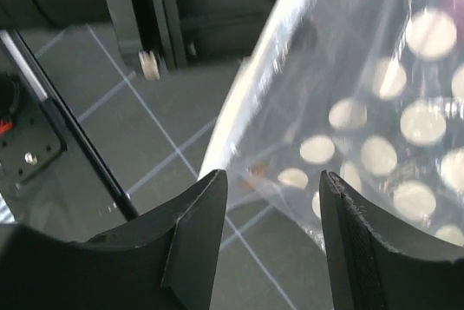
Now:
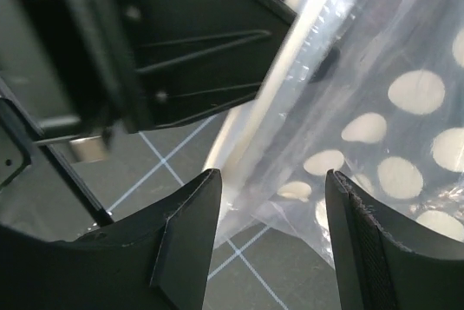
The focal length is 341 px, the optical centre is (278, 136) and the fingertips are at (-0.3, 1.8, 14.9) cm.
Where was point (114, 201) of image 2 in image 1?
[133, 184]
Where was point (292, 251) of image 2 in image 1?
[287, 231]
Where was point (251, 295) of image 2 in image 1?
[247, 274]
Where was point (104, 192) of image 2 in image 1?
[125, 177]
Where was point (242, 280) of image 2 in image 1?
[240, 259]
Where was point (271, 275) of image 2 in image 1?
[266, 255]
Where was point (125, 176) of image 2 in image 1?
[144, 164]
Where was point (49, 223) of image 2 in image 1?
[76, 203]
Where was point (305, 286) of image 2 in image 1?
[297, 266]
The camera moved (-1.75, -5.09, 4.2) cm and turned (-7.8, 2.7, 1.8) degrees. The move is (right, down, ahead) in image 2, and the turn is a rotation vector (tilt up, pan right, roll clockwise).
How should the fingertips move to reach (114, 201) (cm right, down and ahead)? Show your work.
In image 1: (133, 184)
Lens distortion: small
Without the rotation = (133, 184) rotated by (7.8, -2.7, -1.8) degrees = (116, 143)
Parallax in y = 143 - 201 = -58 px
Pixels from centre = 143 - 136 = 7 px
Depth = (focal length · move down - pixels from centre · move ahead) / parallax = (341 · (-5.09) - 7 · 4.2) / (-58) = (-1735.69 - 29.4) / (-58) = -1765.09 / (-58) = 30.4 cm
Right of the camera = (x - centre x) · depth / focal length = (114 - 278) · 30.4 / 341 = -14.6 cm
Down from the camera = (y - centre y) · depth / focal length = (201 - 136) · 30.4 / 341 = 5.8 cm
From the fingertips = (right, down, depth) - fingertips = (-14.6, 5.8, 30.4) - (-0.3, 1.8, 14.9) = (-14.3, 4.0, 15.5) cm
Is that point where the fingertips would close? no
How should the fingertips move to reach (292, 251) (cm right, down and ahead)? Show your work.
In image 1: (287, 231)
Lens distortion: small
Without the rotation = (287, 231) rotated by (7.8, -2.7, -1.8) degrees = (273, 182)
Parallax in y = 182 - 251 = -69 px
Pixels from centre = 182 - 136 = 46 px
Depth = (focal length · move down - pixels from centre · move ahead) / parallax = (341 · (-5.09) - 46 · 4.2) / (-69) = (-1735.69 - 193.2) / (-69) = -1928.89 / (-69) = 28.0 cm
Right of the camera = (x - centre x) · depth / focal length = (292 - 278) · 28.0 / 341 = 1.1 cm
Down from the camera = (y - centre y) · depth / focal length = (251 - 136) · 28.0 / 341 = 9.4 cm
From the fingertips = (right, down, depth) - fingertips = (1.1, 9.4, 28.0) - (-0.3, 1.8, 14.9) = (1.4, 7.6, 13.1) cm
Is that point where the fingertips would close? no
